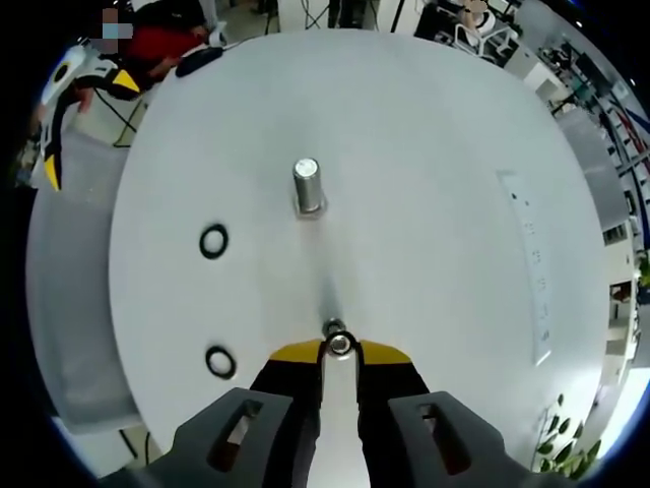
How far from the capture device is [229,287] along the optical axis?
18.5 cm

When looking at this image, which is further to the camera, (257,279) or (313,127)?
(313,127)

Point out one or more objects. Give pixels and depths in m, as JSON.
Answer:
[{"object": "small washer", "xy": [340, 345], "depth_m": 0.125}]

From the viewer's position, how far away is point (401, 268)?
0.645 feet

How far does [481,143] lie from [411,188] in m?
0.17

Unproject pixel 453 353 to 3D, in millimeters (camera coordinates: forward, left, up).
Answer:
(181, -126, -110)

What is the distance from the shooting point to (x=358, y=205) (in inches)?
8.15

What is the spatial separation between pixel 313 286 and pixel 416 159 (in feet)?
0.60

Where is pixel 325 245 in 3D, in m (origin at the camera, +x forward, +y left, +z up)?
(0.197, 0.007, 0.003)

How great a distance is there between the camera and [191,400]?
0.15 meters

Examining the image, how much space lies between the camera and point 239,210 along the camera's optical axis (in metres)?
0.20

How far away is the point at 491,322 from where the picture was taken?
189 mm

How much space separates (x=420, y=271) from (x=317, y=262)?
0.329 feet

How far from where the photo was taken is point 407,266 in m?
0.20

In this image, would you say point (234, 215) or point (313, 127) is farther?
point (313, 127)

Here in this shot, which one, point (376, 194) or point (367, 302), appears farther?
point (376, 194)

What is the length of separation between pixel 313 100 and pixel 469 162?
8.86 inches

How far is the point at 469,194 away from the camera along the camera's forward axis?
0.719 feet
